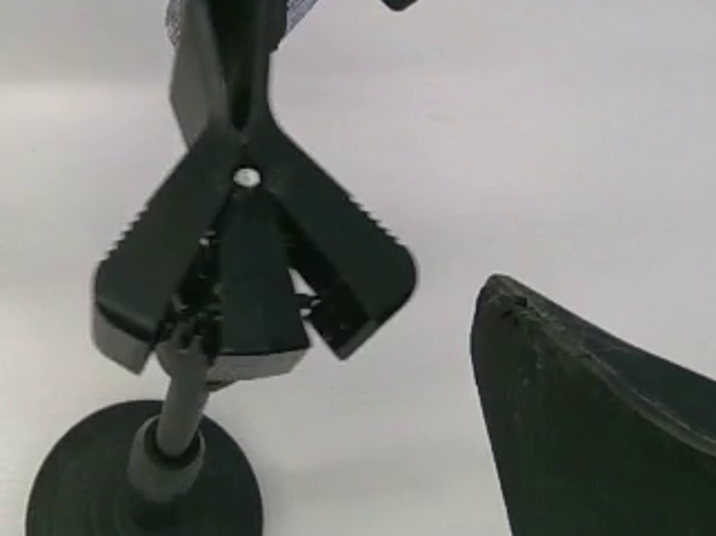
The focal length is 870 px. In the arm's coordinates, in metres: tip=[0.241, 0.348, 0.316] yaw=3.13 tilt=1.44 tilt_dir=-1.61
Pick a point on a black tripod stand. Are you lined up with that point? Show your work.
Black tripod stand: pixel (212, 243)
Spot straight below the gripper: (220, 290)
Error right in the picture ~ -0.003 m
Error up in the picture ~ 0.003 m
Picture right, in the arm's axes = (cos(yaw), sin(yaw)) = (cos(3.13), sin(3.13)) = (-1.000, 0.012)
Picture up, in the arm's axes = (-sin(yaw), cos(yaw)) = (-0.012, -1.000)
Move = error right * picture right + error up * picture up = -0.003 * (-1.000, 0.012) + 0.003 * (-0.012, -1.000) = (0.003, -0.003) m
Goal = tip + move = (0.241, 0.348) + (0.003, -0.003) = (0.244, 0.345) m
Distance to move = sqrt(0.003**2 + (-0.003)**2) = 0.004 m
Lined up (within 0.02 m)? 0.004 < 0.02, so yes
